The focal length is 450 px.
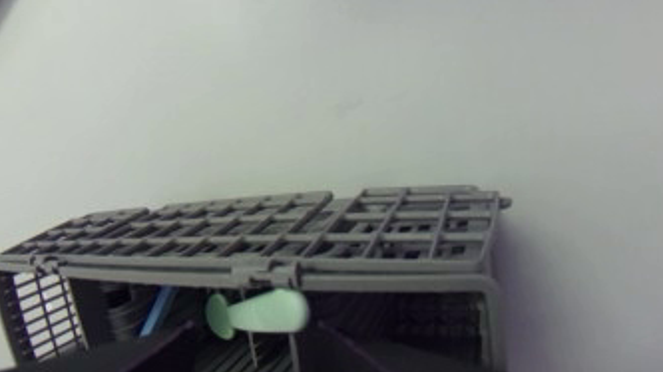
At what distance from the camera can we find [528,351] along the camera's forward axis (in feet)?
0.694

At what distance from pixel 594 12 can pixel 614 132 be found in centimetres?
5.5

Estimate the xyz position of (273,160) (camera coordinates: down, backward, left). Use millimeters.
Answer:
(-14, -240, 31)

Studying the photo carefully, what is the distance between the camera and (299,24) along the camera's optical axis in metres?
0.220

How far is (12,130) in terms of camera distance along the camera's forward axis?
31.5cm

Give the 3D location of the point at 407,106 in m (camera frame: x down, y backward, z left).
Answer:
(-0.038, -0.212, -0.037)

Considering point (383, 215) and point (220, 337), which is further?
point (220, 337)

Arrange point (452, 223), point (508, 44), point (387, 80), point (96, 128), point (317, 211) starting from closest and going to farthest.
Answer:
point (452, 223)
point (317, 211)
point (508, 44)
point (387, 80)
point (96, 128)

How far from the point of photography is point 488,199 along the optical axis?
0.489ft

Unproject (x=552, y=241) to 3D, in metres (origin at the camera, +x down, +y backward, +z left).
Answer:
(0.024, -0.199, -0.108)

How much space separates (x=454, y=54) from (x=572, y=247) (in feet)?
0.349

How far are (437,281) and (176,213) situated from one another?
14.5cm

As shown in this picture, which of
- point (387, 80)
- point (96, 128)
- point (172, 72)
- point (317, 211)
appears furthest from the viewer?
point (96, 128)

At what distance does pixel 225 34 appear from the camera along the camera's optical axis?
23.4cm

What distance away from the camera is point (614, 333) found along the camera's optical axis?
19.4 cm

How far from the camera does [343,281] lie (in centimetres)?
10.7

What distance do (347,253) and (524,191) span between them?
0.119 metres

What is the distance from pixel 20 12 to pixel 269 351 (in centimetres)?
32.6

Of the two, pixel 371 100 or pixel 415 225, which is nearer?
pixel 415 225

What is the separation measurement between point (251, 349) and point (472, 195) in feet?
0.446

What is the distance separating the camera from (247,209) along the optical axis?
18.1 cm

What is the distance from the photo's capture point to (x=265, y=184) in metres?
0.243
